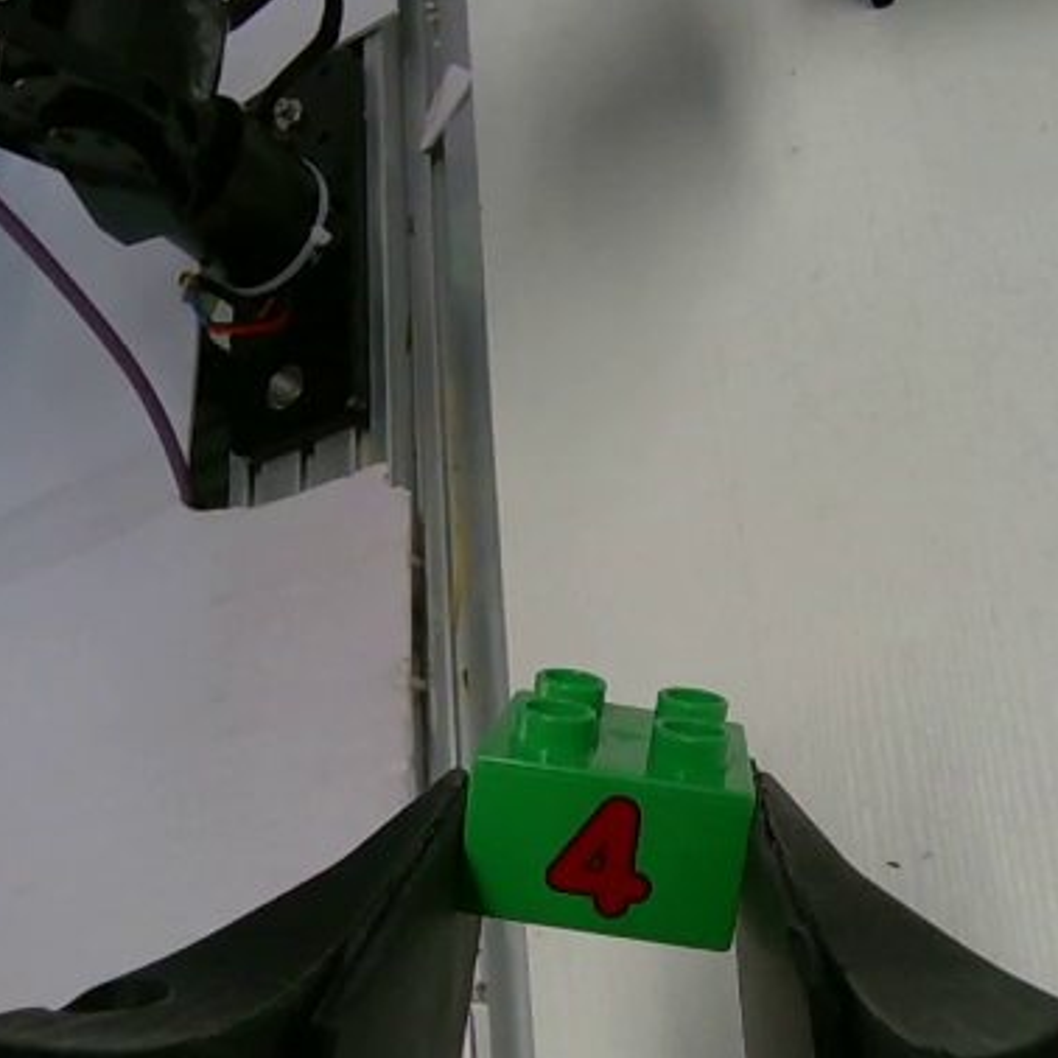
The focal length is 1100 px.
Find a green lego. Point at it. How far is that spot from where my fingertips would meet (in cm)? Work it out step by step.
Where the fingertips would meet: at (612, 796), depth ≈ 14.9 cm
Green lego: at (611, 813), depth ≈ 12.2 cm
Forward = object depth − fingertip depth = 12.2 − 14.9 = -2.7 cm
Right of the fingertips ≈ 0.1 cm
Down from the fingertips ≈ -0.1 cm
Total distance = √(forward² + right² + down²) = √((-2.7)² + 0.1² + (-0.1)²) = 2.7 cm
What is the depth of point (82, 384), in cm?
55.5
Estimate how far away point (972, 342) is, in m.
0.342
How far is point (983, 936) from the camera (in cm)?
29.7
